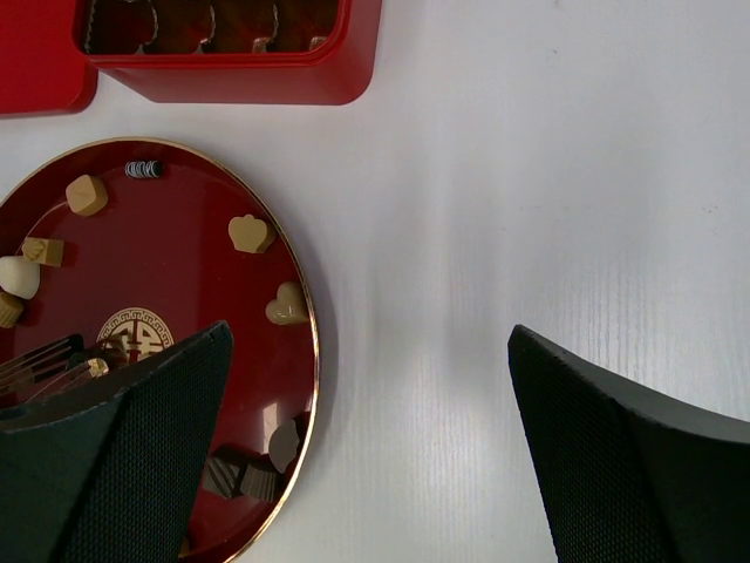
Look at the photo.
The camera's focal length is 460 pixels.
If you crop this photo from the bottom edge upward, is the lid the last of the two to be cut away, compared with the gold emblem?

Yes

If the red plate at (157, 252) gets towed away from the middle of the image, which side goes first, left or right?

Left

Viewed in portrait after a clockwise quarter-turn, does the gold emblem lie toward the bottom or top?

Top

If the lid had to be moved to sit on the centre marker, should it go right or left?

Right

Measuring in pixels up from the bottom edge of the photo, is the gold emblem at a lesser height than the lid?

Yes

